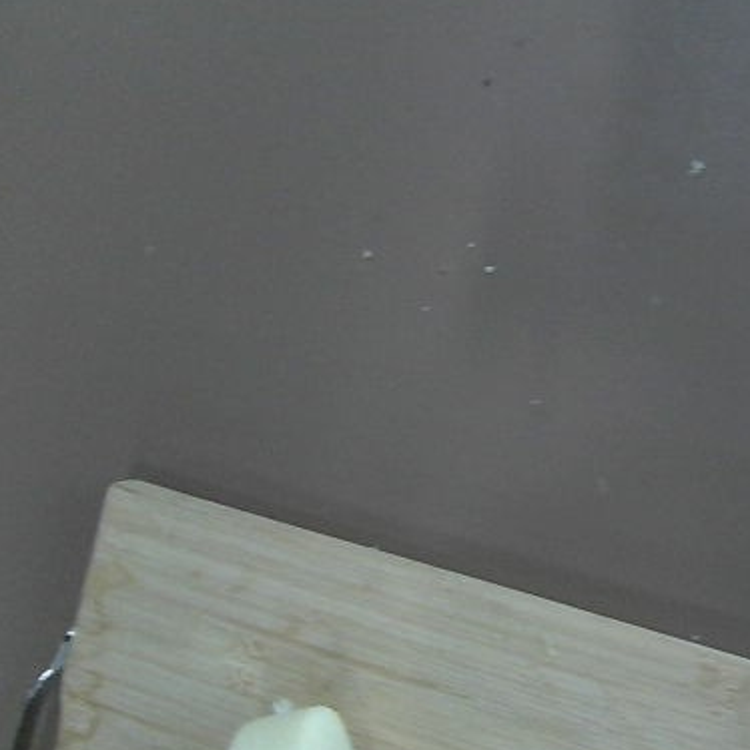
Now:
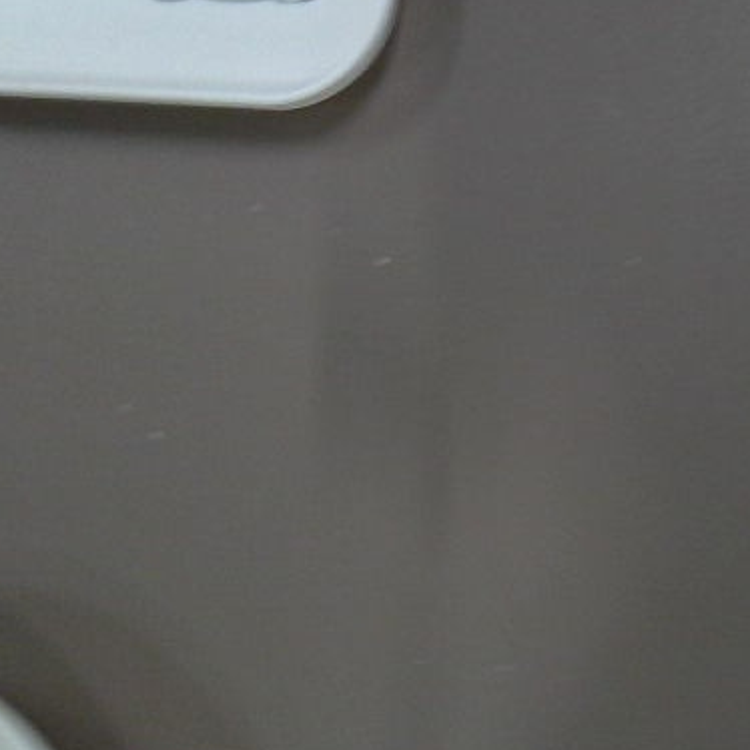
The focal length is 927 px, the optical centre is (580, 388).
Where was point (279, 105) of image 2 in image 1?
out of view
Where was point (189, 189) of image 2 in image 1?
out of view
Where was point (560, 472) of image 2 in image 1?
[3, 115]
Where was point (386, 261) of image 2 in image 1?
out of view
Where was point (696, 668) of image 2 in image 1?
[57, 244]
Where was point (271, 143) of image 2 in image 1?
out of view
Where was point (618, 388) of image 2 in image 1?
[46, 66]
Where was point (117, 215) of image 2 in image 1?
out of view
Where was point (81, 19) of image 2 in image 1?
out of view
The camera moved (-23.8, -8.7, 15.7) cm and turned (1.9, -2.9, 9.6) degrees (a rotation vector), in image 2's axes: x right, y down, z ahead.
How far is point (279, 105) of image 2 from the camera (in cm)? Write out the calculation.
Same point in image 1: out of view, so can't triangulate
Depth ≈ 27.5 cm
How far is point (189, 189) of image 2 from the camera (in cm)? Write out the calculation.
Same point in image 1: out of view, so can't triangulate
Depth ≈ 28.9 cm
